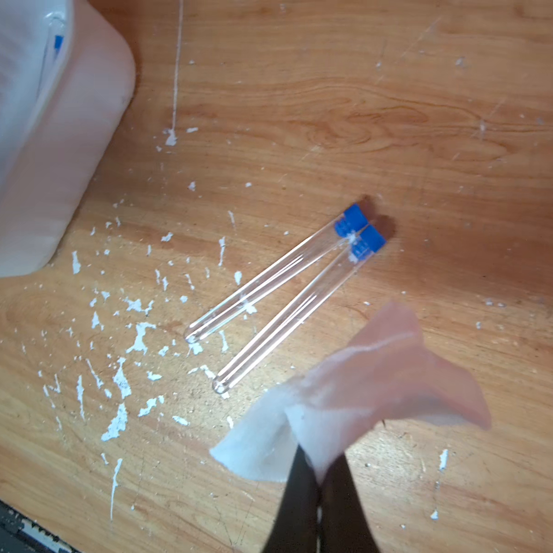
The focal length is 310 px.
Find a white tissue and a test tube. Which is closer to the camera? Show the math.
White tissue: at (322, 425), depth ≈ 7.4 cm
Test tube: at (368, 244), depth ≈ 19.8 cm
Comparison: 7.4 < 19.8
Closer: white tissue
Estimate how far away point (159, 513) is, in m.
0.251
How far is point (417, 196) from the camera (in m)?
0.203
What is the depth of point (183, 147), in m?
0.255
